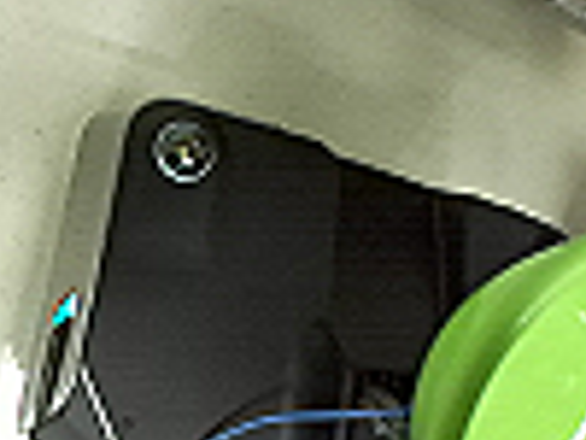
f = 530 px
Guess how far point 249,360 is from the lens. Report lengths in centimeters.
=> Maybe 47.5 cm.
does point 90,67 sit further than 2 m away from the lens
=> No.
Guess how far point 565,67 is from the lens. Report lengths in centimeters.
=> It's about 125.3 cm away.
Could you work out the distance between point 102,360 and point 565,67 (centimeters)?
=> The distance is about 124.4 cm.
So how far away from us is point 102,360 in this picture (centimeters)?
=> That's 42.7 cm.
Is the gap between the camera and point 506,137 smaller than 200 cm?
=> Yes.
